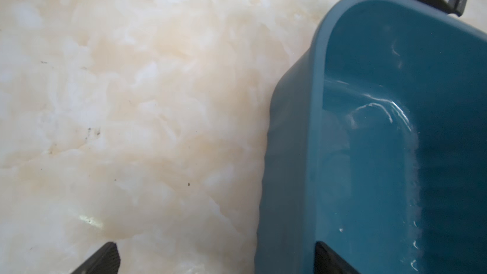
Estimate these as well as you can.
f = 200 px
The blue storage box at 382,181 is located 15 cm from the end effector's fingertips.
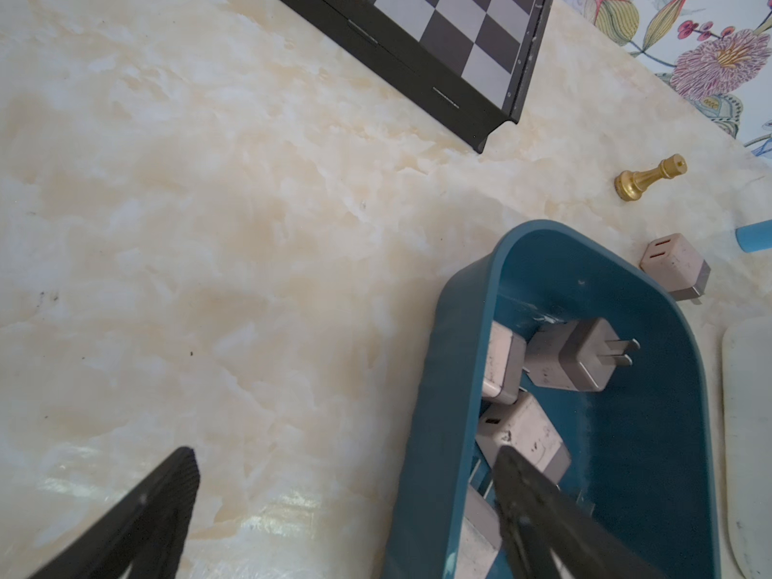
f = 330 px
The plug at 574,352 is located 16 cm from the end effector's fingertips.
